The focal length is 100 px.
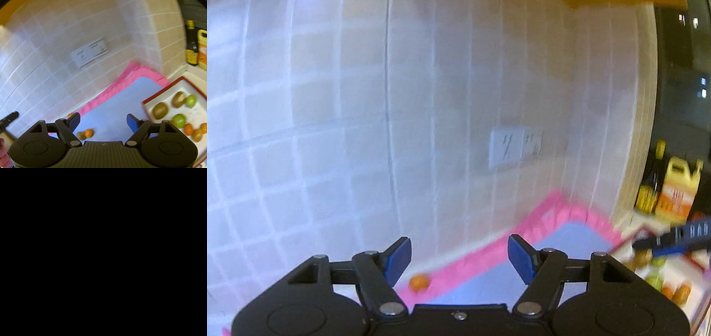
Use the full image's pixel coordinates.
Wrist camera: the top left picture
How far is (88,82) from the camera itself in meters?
0.503

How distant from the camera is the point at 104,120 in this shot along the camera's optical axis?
42.0 cm

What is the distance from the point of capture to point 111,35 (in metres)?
0.417

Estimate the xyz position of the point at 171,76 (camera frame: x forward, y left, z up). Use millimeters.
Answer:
(407, -350, 79)

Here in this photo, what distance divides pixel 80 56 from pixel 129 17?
300 mm

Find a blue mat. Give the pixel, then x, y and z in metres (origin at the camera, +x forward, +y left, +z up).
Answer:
[116, 103], at (0.466, -0.060, -0.057)

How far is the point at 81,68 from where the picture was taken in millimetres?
453

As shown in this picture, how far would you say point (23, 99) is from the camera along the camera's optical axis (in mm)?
404

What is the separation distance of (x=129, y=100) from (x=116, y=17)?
16.54 inches

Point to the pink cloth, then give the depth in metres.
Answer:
[116, 84], 0.530 metres

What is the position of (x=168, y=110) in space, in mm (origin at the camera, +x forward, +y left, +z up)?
(305, -248, -74)

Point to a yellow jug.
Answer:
(202, 48)

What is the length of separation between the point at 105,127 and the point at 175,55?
47.8 cm

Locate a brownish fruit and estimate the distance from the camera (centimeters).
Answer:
(80, 136), 37.7 centimeters

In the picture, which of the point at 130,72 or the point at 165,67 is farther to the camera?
the point at 130,72

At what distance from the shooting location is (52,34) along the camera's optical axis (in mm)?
325

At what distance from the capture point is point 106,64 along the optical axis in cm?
49.0

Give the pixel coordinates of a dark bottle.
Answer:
[192,42]

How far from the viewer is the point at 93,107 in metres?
0.508

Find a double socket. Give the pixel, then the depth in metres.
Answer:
(90, 52), 0.425 metres

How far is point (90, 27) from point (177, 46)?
42.9 cm

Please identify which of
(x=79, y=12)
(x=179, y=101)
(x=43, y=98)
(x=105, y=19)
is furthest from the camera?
(x=43, y=98)

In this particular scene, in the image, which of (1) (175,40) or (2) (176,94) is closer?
(2) (176,94)
